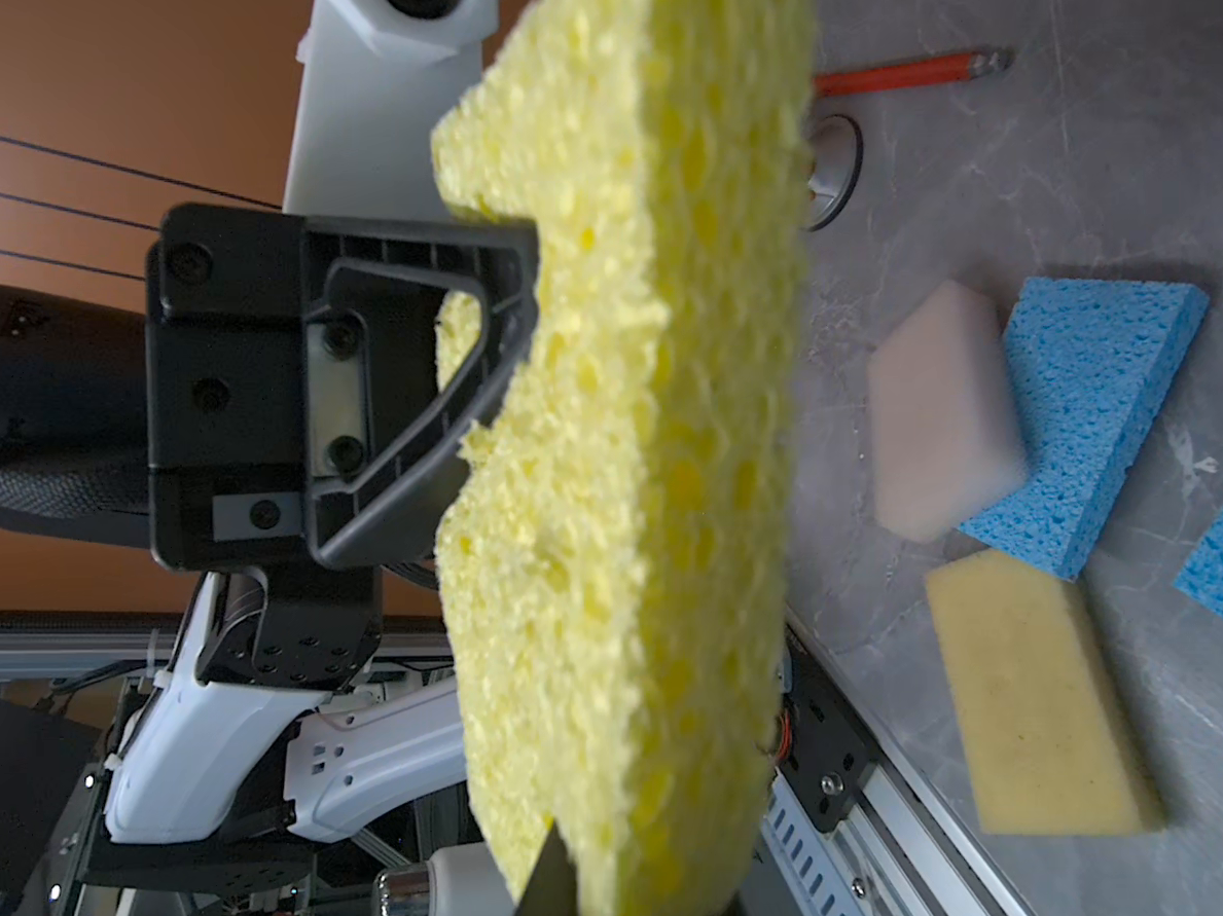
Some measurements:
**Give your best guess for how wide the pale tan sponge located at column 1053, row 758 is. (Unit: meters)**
Around 0.068 m across.

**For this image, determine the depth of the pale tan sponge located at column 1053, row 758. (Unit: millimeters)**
Approximately 294 mm.

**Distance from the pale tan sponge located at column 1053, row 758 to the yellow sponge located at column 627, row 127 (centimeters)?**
approx 33.3 cm

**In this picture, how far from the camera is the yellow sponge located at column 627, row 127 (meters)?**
Estimated at 0.056 m.

